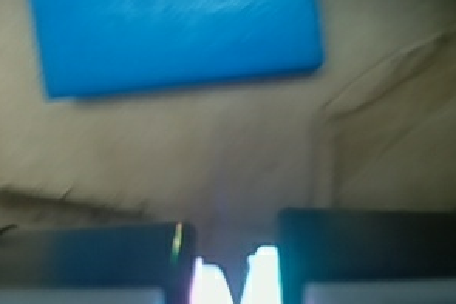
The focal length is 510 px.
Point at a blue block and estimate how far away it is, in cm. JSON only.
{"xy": [220, 11], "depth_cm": 10.7}
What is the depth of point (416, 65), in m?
0.120
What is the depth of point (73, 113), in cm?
12.6
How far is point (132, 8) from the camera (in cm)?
10.8
